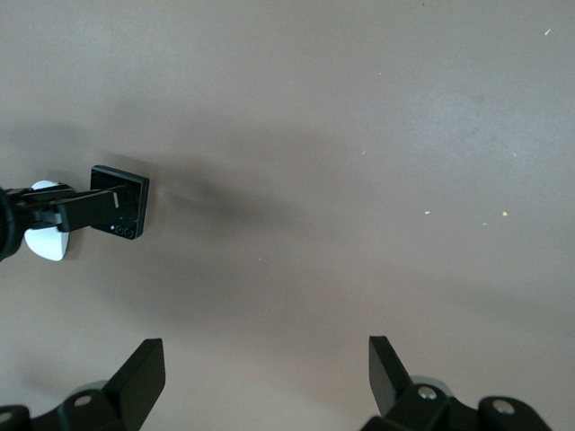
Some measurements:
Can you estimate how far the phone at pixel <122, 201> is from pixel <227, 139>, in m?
About 0.156m.
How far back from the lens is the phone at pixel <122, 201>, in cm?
About 43.4cm.
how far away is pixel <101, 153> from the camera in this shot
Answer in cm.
About 44.3cm.
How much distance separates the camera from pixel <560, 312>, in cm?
About 39.1cm.
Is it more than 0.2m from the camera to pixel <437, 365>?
Yes.
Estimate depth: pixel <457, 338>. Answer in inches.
About 16.5in.
